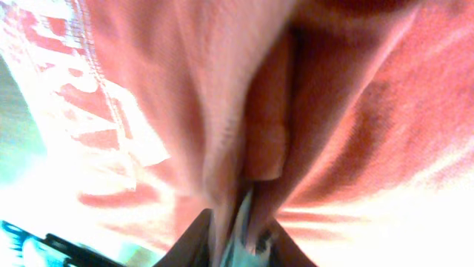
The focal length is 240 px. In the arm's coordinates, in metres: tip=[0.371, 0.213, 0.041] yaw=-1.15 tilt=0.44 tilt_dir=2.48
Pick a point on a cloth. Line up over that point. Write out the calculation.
Cloth: pixel (102, 56)
Going straight down, the gripper lands at: (257, 171)
Gap right in the image ~ -0.105 m
Gap up in the image ~ 0.037 m
Image right, in the arm's axes = (cos(yaw), sin(yaw)) = (cos(-1.15), sin(-1.15)) = (0.408, -0.913)
Image up, in the arm's axes = (-sin(yaw), cos(yaw)) = (0.913, 0.408)
Move = gap right * image right + gap up * image up = -0.105 * (0.408, -0.913) + 0.037 * (0.913, 0.408) = (-0.009, 0.111) m
Target = tip + move = (0.371, 0.213) + (-0.009, 0.111) = (0.362, 0.324) m
Distance to move = sqrt((-0.009)**2 + 0.111**2) = 0.111 m
Lined up already (within 0.02 m)? 0.111 >= 0.02, so no
